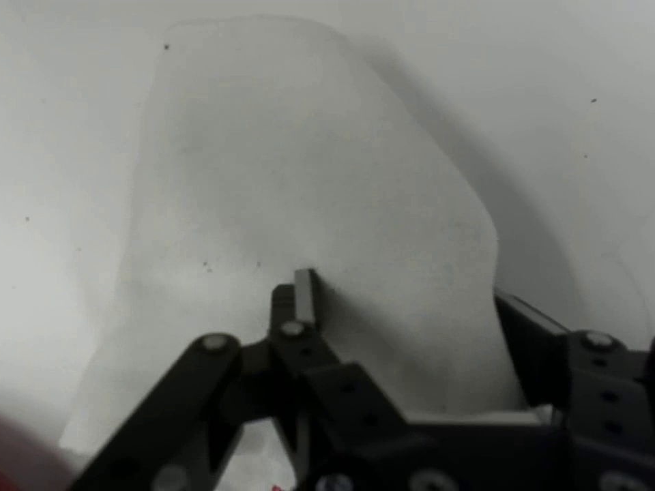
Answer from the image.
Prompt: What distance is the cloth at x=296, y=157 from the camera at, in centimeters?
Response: It's 17 cm away.

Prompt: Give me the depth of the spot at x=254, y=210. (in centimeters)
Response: The depth is 17 cm.

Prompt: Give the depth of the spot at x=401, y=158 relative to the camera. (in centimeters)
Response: 15 cm or so.

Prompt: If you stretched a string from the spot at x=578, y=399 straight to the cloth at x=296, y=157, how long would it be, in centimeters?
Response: About 11 cm, straight-line.

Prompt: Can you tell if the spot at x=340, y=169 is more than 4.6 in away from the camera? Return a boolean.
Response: True

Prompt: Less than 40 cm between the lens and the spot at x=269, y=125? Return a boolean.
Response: True

